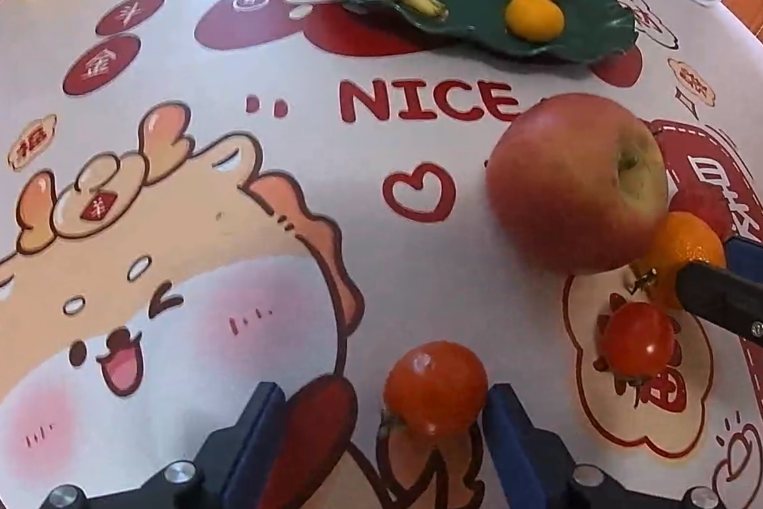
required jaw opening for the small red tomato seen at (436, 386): 2.7 cm.
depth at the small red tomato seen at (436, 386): 10.6 cm.
